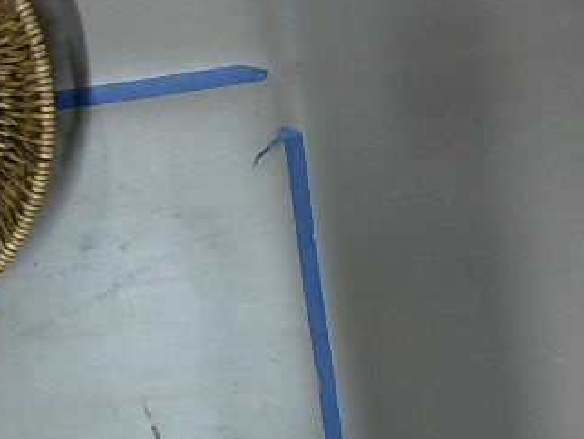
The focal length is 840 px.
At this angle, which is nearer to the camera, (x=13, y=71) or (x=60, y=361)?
(x=13, y=71)

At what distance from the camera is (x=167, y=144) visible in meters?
0.443

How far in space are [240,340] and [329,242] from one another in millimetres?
74

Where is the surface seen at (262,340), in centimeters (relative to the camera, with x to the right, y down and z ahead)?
(-1.7, 6.7, 46.3)

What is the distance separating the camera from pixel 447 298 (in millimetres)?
458

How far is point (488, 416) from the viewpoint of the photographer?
47.1 cm

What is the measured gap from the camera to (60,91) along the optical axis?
0.439 m

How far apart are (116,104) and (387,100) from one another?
0.141 meters

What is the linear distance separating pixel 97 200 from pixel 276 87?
0.370 feet

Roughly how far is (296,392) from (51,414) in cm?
13.8

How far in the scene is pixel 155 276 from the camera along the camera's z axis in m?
0.456

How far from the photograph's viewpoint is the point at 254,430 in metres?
0.472

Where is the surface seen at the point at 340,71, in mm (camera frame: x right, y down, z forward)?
(25, -77, 437)

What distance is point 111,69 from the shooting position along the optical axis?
17.18 inches

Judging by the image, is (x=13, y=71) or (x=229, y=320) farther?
(x=229, y=320)

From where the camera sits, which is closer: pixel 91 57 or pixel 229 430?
pixel 91 57

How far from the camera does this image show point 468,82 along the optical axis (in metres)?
0.437

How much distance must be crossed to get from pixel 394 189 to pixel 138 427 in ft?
0.641

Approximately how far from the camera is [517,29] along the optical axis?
0.432 meters

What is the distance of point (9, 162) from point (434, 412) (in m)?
0.267

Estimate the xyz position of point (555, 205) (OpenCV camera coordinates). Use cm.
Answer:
(14.2, -0.7, 44.9)
